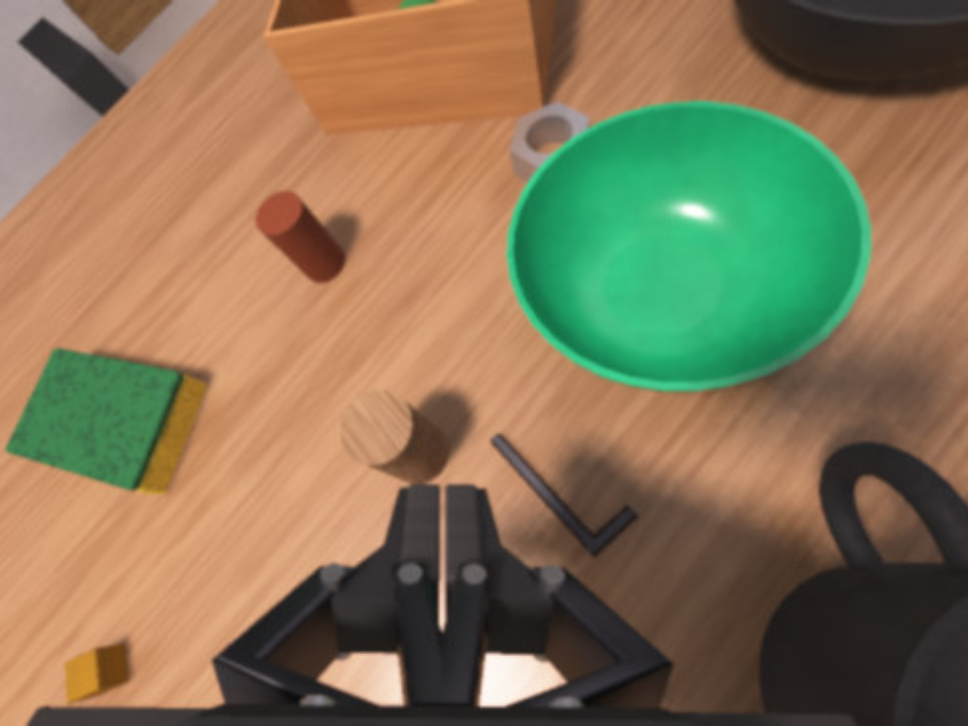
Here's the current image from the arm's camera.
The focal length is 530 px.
Operator: how much do we translate the arm in the plane at right angles to the fingers to target the cylinder at (301, 236)
Robot: left: 7.5 centimetres, then up: 2.8 centimetres
Operator: I want to point straight at the bowl at (688, 247). In my camera view, up or down?
Robot: up
Operator: The nut at (543, 134): still ahead of the fingertips after they advance 50 centimetres in the direction they face? Answer yes or no.
Robot: no
Operator: lateral offset of the cube at (95, 672) from the gripper fingers?
Robot: left: 16.4 centimetres
